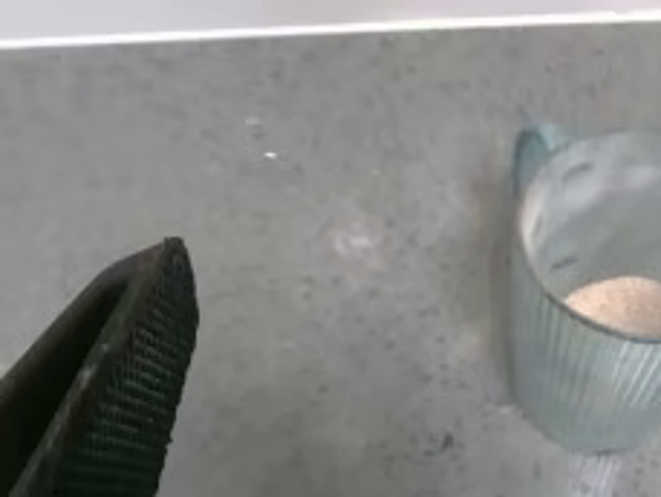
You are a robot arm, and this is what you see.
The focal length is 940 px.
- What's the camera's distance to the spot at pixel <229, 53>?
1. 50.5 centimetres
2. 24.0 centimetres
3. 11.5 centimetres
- 1
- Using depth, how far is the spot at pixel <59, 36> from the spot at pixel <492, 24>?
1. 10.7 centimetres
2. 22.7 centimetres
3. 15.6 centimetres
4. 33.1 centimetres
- 2
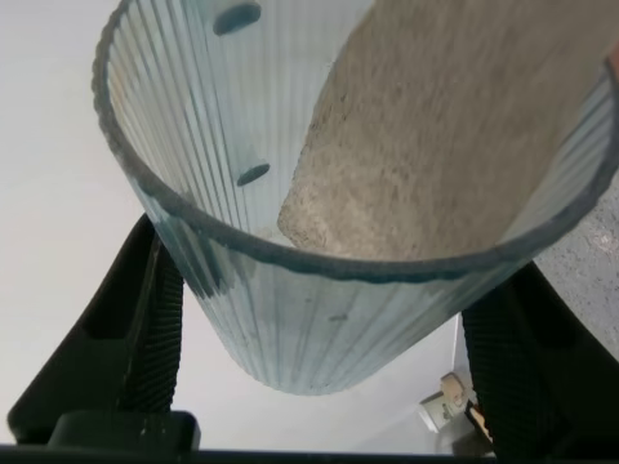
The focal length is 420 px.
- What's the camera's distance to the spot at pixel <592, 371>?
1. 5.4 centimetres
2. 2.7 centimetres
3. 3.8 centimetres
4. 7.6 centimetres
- 4
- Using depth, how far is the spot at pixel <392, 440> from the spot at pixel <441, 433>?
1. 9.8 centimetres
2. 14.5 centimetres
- 2
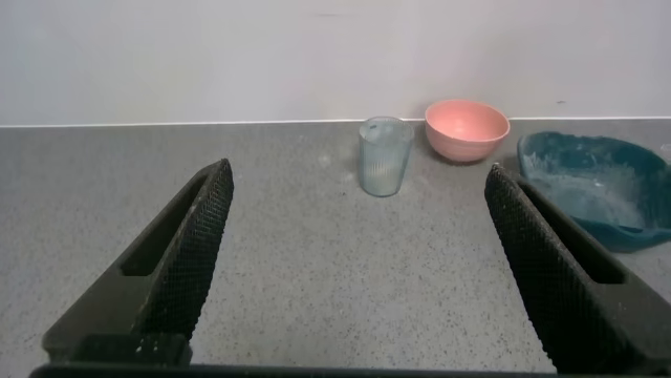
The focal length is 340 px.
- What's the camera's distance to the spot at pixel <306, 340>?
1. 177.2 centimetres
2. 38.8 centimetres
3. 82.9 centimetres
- 2
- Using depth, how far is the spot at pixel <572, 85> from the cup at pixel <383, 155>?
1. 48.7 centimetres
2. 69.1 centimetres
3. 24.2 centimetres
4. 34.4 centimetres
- 1
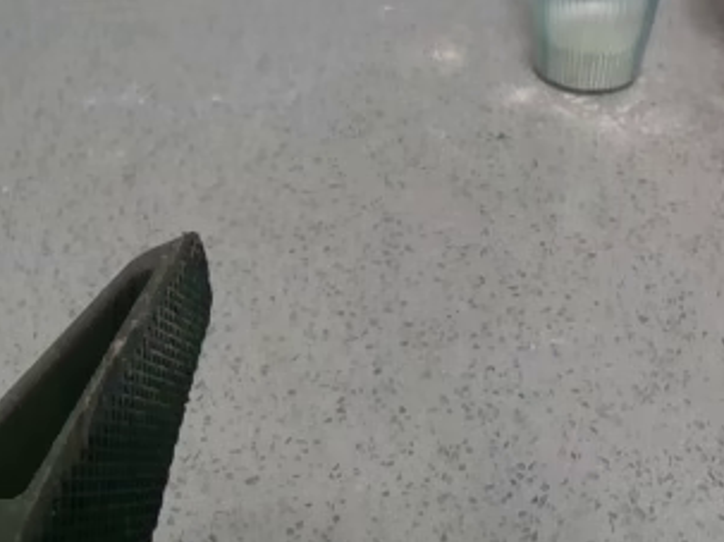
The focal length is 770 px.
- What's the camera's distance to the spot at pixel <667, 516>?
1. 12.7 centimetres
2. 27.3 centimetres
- 2
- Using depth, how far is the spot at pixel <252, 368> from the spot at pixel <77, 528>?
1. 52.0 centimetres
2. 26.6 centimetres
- 2
